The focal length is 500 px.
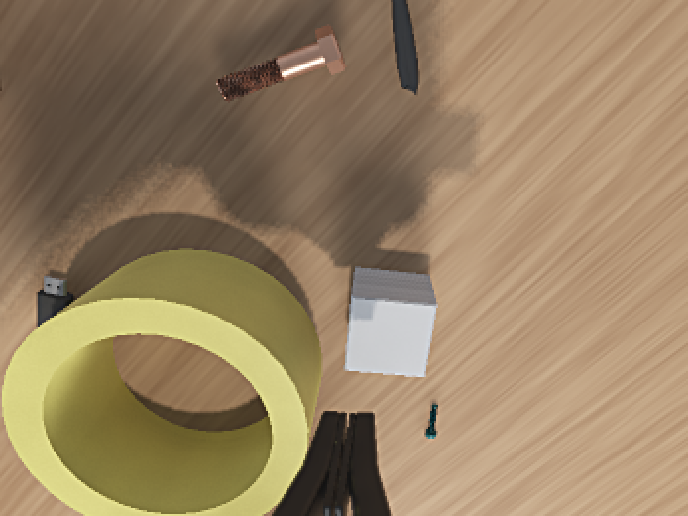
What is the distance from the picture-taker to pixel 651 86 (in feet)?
0.568

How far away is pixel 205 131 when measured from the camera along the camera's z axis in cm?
19.2

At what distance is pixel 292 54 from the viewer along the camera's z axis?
6.77 inches

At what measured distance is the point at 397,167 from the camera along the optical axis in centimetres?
19.0

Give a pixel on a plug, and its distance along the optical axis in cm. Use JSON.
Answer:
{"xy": [52, 298], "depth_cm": 21.0}

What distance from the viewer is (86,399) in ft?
0.669

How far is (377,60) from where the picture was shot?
0.587 feet

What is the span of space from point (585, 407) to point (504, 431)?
40mm

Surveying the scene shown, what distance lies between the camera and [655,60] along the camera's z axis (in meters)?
0.170

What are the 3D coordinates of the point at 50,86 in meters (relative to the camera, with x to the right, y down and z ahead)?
(-0.099, -0.058, 0.191)

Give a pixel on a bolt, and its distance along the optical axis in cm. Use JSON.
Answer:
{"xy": [433, 421], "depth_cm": 22.1}

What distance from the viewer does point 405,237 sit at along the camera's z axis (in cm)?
19.8

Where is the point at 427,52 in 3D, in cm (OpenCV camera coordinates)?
(3.0, -7.1, 17.7)

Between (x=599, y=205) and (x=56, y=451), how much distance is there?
0.720ft

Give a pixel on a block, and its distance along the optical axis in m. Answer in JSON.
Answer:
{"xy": [389, 322], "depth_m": 0.177}

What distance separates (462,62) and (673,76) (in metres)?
0.077

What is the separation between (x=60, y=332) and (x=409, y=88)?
5.43 inches
